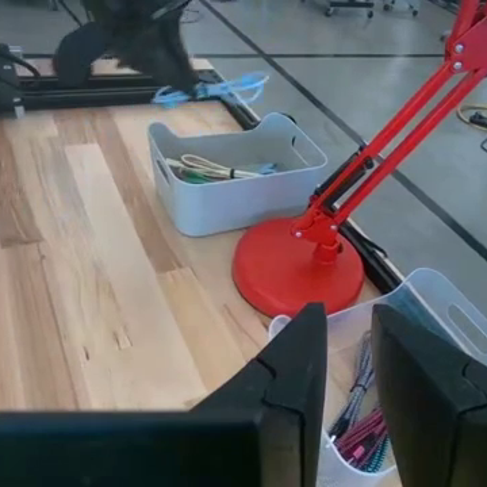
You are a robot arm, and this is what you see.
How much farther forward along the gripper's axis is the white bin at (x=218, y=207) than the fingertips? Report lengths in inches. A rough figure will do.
Around 15 inches forward.

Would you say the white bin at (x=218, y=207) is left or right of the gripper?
Going by the photo, left.

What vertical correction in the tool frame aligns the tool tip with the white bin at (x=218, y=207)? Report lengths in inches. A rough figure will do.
It's 3 inches down in the gripper's frame.

